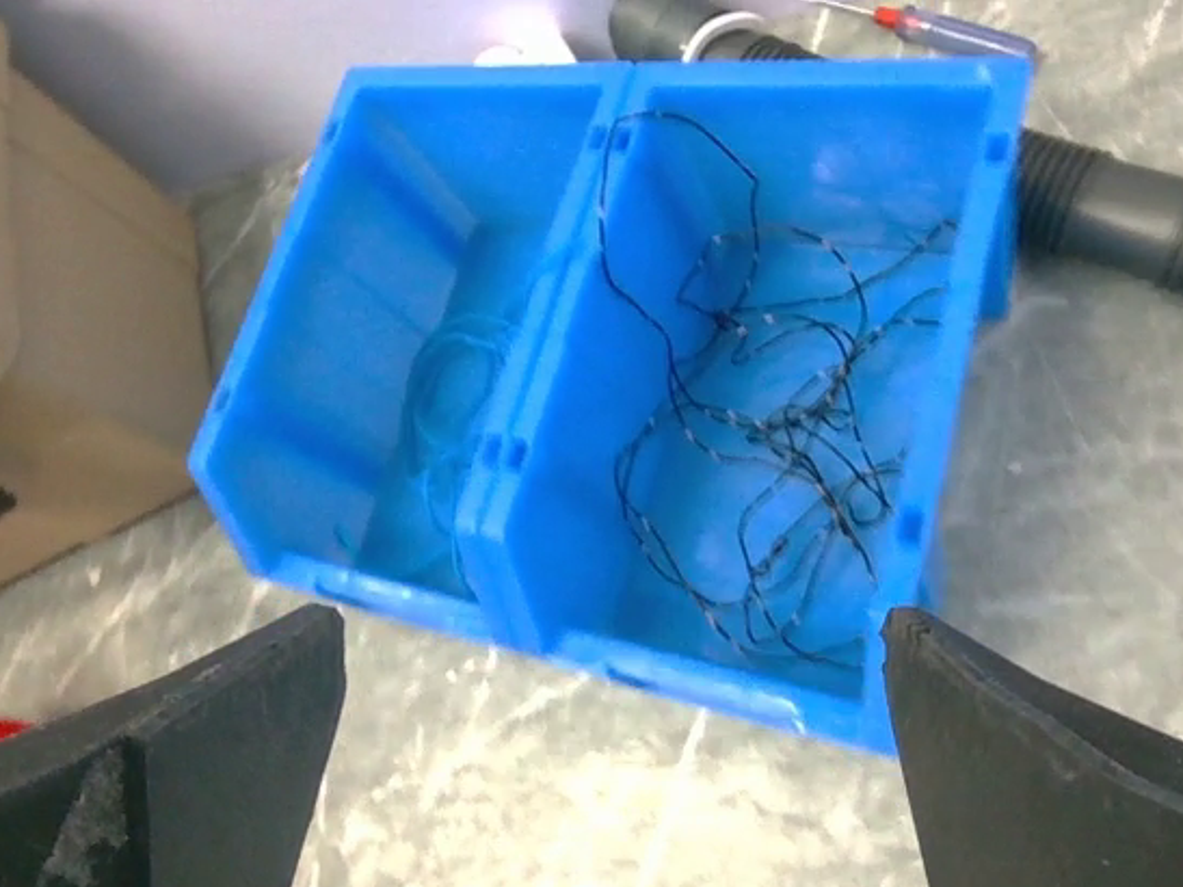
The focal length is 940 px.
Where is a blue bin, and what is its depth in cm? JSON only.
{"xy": [273, 405], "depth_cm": 42.2}
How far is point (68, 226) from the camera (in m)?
0.479
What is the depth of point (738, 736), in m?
0.398
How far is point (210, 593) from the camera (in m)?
0.521
